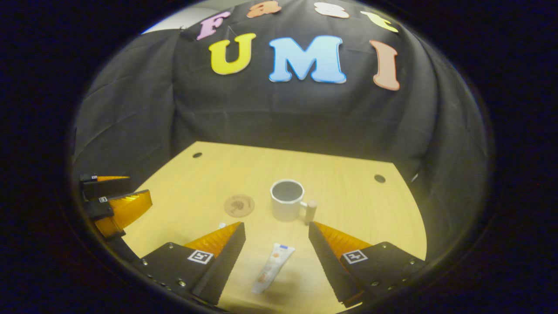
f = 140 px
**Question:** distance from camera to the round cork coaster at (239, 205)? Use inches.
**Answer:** 14.4 inches

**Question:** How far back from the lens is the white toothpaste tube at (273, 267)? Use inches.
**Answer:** 8.5 inches

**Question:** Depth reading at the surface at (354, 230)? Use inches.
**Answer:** 11.7 inches

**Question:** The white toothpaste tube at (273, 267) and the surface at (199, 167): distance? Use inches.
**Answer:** 19.6 inches

